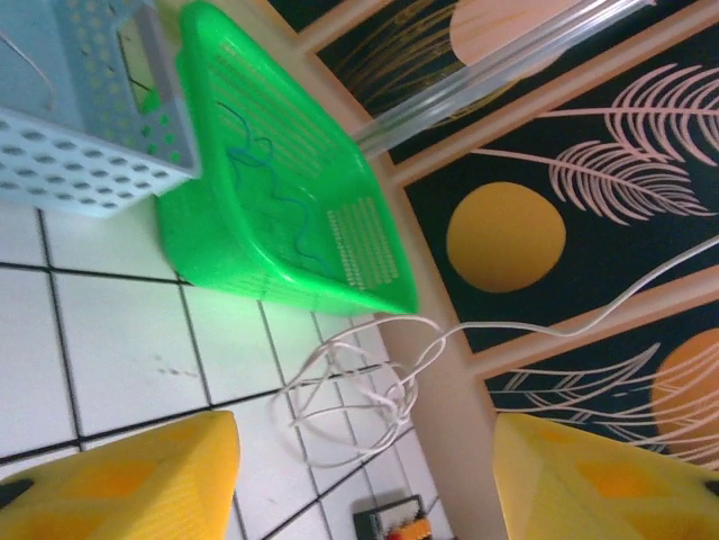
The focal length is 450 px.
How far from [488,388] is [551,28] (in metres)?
0.562

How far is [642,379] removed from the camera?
61.2cm

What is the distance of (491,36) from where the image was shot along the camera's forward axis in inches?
26.25

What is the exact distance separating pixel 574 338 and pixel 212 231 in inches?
21.92

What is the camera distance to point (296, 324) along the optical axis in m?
0.480

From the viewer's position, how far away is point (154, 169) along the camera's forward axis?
26.2cm

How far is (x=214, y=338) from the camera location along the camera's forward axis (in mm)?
358

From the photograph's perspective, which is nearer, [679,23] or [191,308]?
[191,308]

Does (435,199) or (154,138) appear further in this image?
(435,199)

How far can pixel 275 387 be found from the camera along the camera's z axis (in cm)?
40.5

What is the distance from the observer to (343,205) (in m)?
0.655

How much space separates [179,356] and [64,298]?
0.086 meters

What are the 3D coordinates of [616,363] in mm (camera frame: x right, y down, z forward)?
(368, 130, 627)

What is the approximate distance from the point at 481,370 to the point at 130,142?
581mm

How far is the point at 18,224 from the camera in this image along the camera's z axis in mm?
253

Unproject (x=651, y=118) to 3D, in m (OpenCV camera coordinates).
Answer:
(0.425, -0.222, 0.636)

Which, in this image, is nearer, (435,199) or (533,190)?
(533,190)

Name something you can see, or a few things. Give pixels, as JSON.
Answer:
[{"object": "thin bluish cable", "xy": [275, 197]}]
